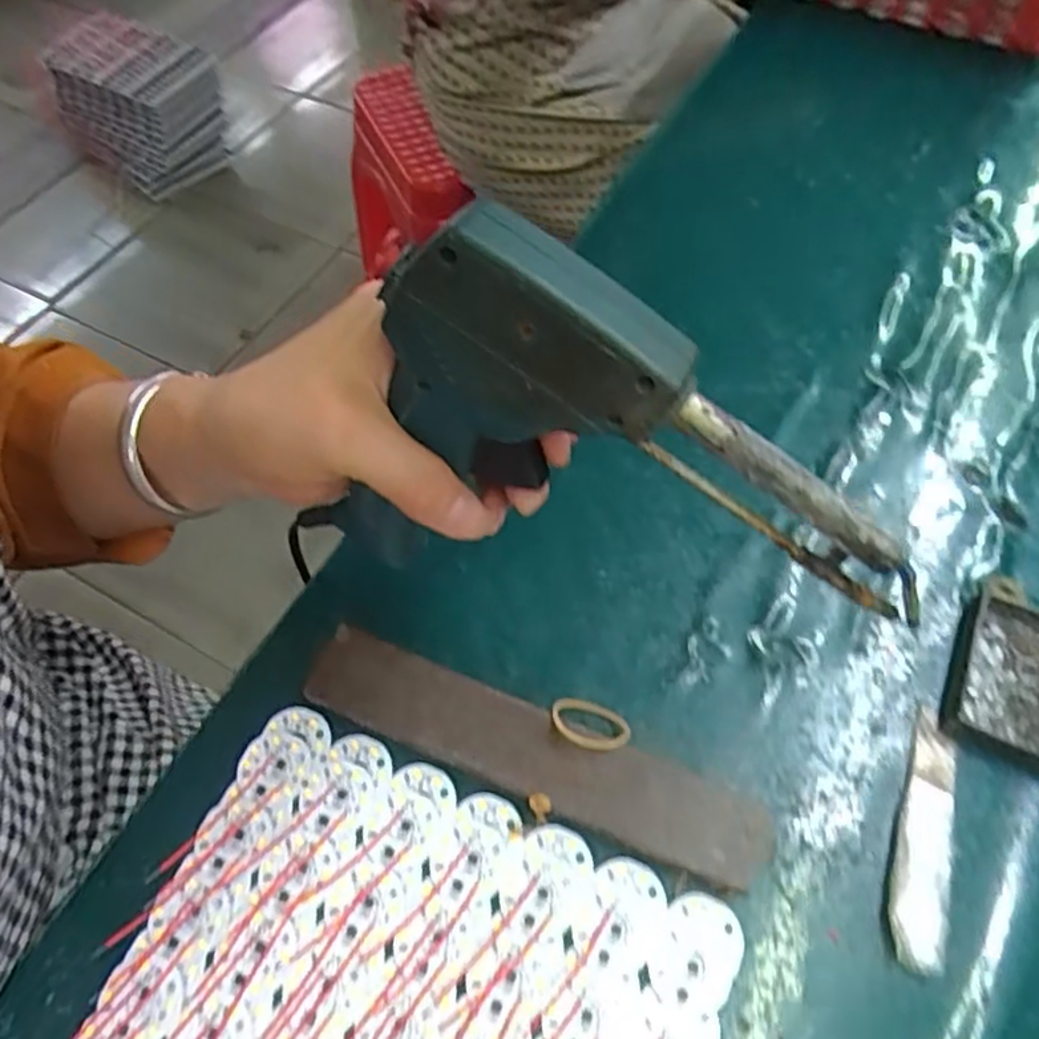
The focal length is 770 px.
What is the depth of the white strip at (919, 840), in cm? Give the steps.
Endpoints: (929, 710), (913, 972)
True span: about 10.7 cm
Span in the image = sqrt((929 - 913)^2 + (972 - 710)^2) = 262 px
Distance from the camera = focal length * true span / span in the image = 770 * 10.7 / 262 = 31.4 cm
